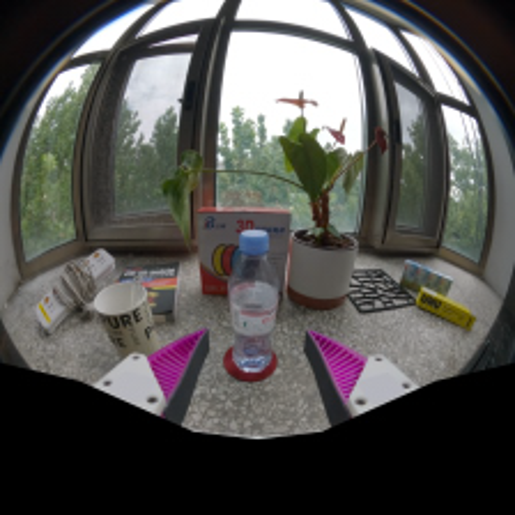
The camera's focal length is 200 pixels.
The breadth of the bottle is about 2.1 inches.
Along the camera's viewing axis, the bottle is 8.6 inches out.
